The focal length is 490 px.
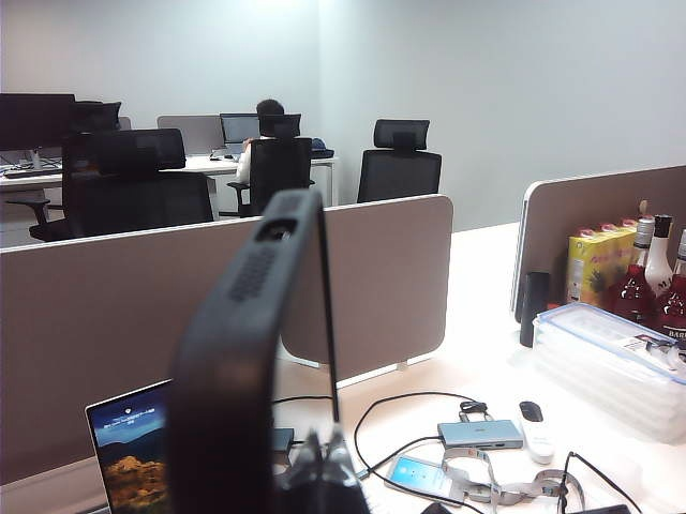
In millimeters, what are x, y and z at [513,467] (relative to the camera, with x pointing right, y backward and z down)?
(239, -722, 309)

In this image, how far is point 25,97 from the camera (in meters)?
3.165

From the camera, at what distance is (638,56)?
224.0 cm

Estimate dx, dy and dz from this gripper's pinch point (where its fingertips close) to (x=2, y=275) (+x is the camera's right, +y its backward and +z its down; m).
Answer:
(-0.410, -0.491, -0.017)

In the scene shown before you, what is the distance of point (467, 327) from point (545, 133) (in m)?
1.977

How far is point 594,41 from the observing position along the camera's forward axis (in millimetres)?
2415

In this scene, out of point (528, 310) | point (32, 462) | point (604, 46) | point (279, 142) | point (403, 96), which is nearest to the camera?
point (32, 462)

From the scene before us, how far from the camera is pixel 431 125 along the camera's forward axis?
361.3 centimetres

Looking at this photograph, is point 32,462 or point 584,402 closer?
point 32,462

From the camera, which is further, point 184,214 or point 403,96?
point 403,96

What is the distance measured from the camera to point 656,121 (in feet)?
7.260

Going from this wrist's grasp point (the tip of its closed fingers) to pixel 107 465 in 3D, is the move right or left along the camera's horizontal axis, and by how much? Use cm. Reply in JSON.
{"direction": "left", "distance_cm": 26.8}

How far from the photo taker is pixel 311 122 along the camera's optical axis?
510.1cm

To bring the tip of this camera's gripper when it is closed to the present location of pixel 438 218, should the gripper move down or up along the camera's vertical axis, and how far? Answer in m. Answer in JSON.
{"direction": "up", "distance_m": 0.111}

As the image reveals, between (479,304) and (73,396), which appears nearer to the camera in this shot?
(73,396)

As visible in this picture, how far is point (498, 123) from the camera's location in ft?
9.974

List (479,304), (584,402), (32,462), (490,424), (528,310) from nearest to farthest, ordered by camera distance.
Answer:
(32,462) < (490,424) < (584,402) < (528,310) < (479,304)

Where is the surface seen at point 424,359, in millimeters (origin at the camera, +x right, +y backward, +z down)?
(153, -1025, 214)

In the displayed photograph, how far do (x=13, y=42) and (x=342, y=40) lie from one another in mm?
2660

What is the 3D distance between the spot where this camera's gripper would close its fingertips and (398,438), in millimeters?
742

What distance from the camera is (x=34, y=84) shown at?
3.811 meters

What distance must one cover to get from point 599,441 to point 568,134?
2.215m

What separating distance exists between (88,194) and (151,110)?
8.843 ft

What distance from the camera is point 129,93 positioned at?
4161mm

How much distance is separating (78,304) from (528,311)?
84.8 cm

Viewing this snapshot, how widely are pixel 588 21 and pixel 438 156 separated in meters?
0.969

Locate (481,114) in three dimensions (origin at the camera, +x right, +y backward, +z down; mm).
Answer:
(836, -3151, -931)
